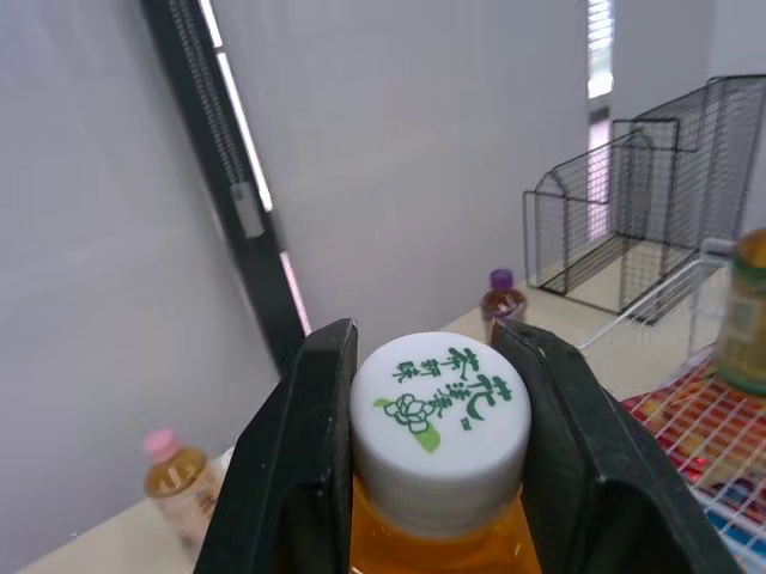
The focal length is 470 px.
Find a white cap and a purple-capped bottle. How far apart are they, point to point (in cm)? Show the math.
White cap: pixel (439, 405), depth ≈ 7.5 cm
Purple-capped bottle: pixel (504, 304), depth ≈ 59.3 cm
Gap in the image plane ≈ 13.9 cm
Depth gap = 59.3 - 7.5 = 51.8 cm
Total distance = √(gap in the image plane² + depth gap²) = √(13.9² + 51.8²) = 53.6 cm
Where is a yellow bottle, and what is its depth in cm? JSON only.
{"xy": [182, 483], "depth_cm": 43.4}
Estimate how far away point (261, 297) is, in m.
0.754
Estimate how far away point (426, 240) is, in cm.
90.6
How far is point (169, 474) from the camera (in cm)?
43.4
